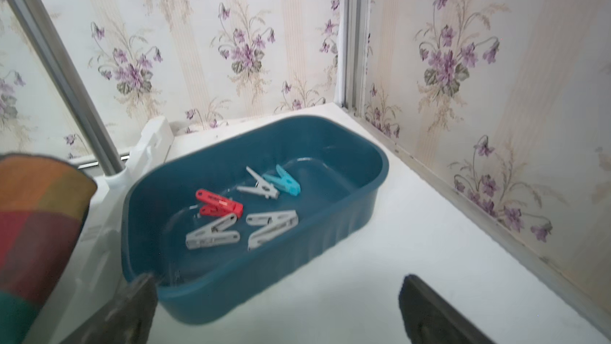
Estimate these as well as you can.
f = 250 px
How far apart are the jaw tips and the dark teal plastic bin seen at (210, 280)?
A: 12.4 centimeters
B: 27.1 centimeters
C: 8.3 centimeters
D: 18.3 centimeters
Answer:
C: 8.3 centimeters
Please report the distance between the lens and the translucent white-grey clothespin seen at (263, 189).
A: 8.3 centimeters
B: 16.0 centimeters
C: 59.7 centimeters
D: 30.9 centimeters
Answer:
D: 30.9 centimeters
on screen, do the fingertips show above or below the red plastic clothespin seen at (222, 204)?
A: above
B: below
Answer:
B: below
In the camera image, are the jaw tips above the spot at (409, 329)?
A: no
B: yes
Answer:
B: yes
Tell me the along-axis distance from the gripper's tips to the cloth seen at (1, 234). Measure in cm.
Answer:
2.6 centimeters
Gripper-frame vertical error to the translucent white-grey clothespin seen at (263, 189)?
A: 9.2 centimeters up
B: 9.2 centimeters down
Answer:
B: 9.2 centimeters down
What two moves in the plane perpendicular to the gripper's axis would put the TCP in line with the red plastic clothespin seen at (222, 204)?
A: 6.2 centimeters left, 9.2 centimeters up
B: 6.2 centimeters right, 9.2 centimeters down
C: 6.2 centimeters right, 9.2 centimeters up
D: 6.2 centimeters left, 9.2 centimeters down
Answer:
D: 6.2 centimeters left, 9.2 centimeters down
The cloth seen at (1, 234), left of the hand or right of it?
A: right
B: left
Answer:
B: left
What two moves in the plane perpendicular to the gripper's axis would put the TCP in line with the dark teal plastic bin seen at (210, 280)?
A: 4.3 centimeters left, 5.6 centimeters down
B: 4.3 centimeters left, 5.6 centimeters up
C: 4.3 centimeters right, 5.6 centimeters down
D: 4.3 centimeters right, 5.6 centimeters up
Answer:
A: 4.3 centimeters left, 5.6 centimeters down
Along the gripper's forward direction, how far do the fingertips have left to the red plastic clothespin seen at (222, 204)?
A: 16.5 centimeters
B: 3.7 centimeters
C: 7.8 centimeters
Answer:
A: 16.5 centimeters
